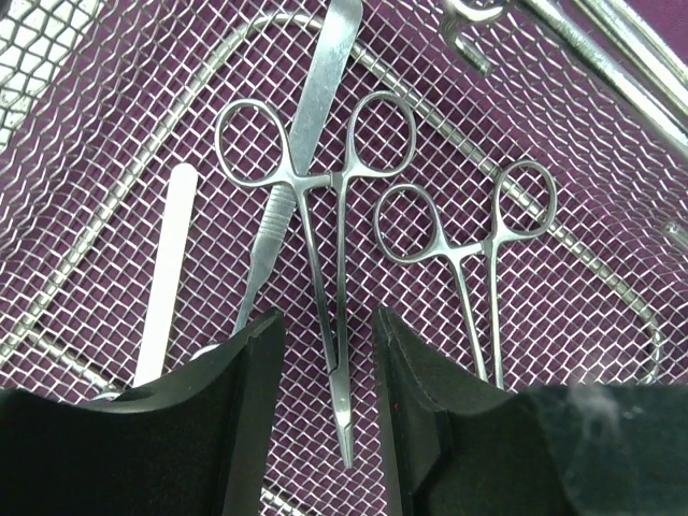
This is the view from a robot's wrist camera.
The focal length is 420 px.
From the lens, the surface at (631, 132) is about 4.4 in away.
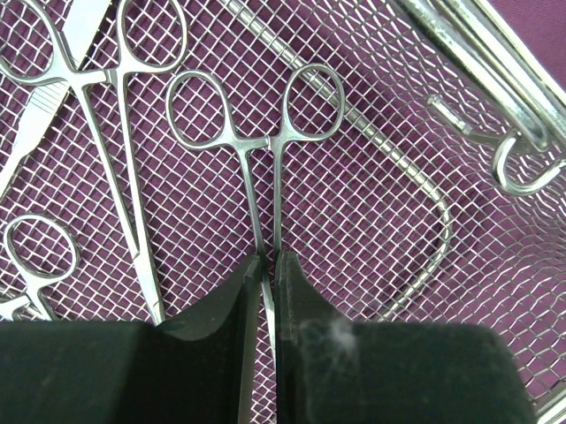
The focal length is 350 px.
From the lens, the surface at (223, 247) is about 5.9 in away.
